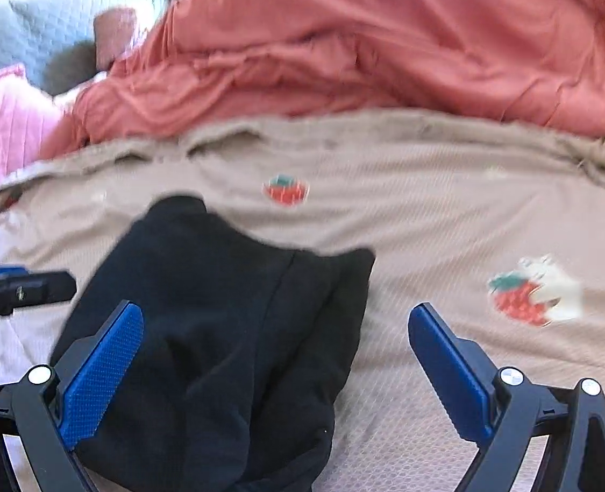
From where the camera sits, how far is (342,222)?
0.349 metres

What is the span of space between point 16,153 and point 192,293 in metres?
0.710

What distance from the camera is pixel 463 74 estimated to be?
42.8 cm

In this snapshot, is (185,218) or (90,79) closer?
(185,218)

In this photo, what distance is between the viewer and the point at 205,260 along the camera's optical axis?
9.78 inches

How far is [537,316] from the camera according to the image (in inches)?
8.66

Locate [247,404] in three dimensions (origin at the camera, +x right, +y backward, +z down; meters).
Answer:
(-0.026, -0.152, 0.081)

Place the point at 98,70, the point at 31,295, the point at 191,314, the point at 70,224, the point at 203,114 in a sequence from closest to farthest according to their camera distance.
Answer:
the point at 31,295 < the point at 191,314 < the point at 70,224 < the point at 203,114 < the point at 98,70

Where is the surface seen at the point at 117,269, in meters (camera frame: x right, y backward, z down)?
(-0.141, -0.224, 0.021)

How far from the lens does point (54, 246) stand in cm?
36.4

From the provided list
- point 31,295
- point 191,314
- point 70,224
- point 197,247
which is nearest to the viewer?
point 31,295

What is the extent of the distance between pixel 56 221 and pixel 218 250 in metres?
0.365

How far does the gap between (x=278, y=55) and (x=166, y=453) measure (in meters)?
0.550

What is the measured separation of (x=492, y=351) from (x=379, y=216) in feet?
0.613

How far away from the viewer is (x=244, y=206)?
14.95 inches

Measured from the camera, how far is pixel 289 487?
5.06 inches

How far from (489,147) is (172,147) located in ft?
1.687

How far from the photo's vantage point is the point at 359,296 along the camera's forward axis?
231 mm

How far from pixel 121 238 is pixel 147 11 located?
3.730 ft

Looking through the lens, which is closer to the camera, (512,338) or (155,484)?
(155,484)

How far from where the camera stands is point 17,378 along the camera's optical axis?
0.213m

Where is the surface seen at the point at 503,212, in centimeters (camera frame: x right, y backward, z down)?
(23.0, -32.6, -3.3)

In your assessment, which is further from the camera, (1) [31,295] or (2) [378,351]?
(2) [378,351]
